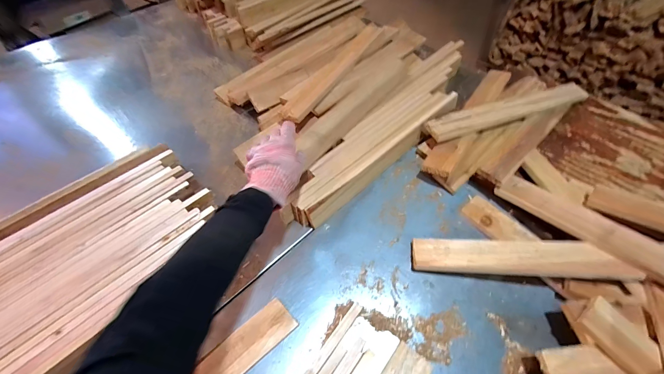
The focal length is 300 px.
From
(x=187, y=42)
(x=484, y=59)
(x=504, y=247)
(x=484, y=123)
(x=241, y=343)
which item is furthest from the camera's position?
(x=484, y=59)

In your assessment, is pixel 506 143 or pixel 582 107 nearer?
pixel 506 143

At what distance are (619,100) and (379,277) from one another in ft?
6.142

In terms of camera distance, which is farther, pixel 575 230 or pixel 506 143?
pixel 506 143

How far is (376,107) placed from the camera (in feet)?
2.380

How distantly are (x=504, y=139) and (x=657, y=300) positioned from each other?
1.303ft

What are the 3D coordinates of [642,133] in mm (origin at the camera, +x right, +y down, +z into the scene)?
(794, -136, 758)

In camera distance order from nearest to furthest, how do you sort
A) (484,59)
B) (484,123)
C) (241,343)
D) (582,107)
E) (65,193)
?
(241,343) → (65,193) → (484,123) → (582,107) → (484,59)

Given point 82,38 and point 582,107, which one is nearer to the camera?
point 582,107

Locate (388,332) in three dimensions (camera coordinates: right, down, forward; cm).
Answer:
(9.3, 24.0, 49.1)

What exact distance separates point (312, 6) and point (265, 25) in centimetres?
20.3

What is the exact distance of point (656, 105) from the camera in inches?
58.35

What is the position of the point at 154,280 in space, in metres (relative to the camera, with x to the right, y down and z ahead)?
(-0.172, 0.090, 0.287)

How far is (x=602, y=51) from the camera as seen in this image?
1.499 meters

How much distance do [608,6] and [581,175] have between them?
1324mm

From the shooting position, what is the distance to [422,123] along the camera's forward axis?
692 mm

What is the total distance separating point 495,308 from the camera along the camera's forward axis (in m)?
0.519

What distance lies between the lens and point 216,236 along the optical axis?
1.151 feet

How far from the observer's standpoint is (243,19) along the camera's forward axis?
94.8 cm

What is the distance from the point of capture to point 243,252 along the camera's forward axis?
37.7 cm

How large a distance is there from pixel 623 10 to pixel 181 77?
6.404 ft

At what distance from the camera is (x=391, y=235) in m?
0.597

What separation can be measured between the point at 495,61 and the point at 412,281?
1.915m
